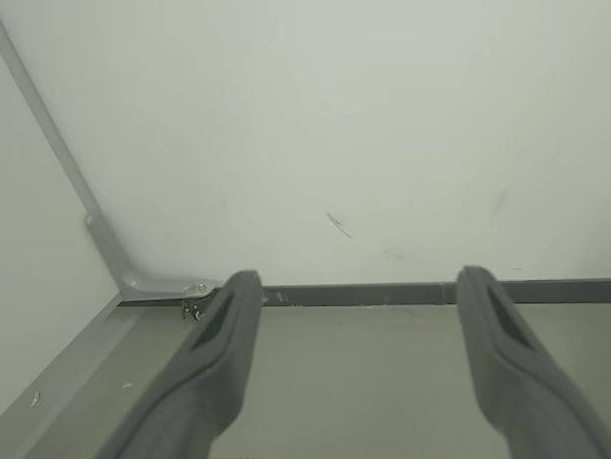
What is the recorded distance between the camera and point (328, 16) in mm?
692

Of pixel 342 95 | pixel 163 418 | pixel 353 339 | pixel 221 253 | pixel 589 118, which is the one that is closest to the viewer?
pixel 163 418

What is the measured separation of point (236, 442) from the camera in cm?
73.3

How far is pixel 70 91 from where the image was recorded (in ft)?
2.95

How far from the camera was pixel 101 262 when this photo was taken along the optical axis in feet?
3.35

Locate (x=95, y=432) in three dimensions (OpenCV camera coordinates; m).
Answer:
(-0.351, 0.340, 0.820)

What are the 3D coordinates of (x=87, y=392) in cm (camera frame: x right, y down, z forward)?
(-40.5, 30.4, 91.9)

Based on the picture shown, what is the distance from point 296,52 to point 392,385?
51.8cm

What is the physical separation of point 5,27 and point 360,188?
655 millimetres

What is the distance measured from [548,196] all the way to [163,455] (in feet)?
2.48

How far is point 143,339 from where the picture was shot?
101.7cm

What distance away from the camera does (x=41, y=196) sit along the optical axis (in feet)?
2.98

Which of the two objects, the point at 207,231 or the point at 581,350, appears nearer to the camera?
the point at 581,350

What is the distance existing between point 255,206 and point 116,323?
0.41m

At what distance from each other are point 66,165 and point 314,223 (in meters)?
0.49

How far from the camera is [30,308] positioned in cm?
86.3

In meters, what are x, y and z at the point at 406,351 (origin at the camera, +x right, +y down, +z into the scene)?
(0.169, 0.202, 0.801)

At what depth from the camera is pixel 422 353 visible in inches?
30.97

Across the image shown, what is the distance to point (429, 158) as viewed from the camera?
0.75m

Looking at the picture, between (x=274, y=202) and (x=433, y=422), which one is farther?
(x=274, y=202)

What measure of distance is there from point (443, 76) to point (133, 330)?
2.589 ft

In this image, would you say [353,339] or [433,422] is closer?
[433,422]

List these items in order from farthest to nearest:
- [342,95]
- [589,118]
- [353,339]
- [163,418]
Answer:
[353,339] → [342,95] → [589,118] → [163,418]
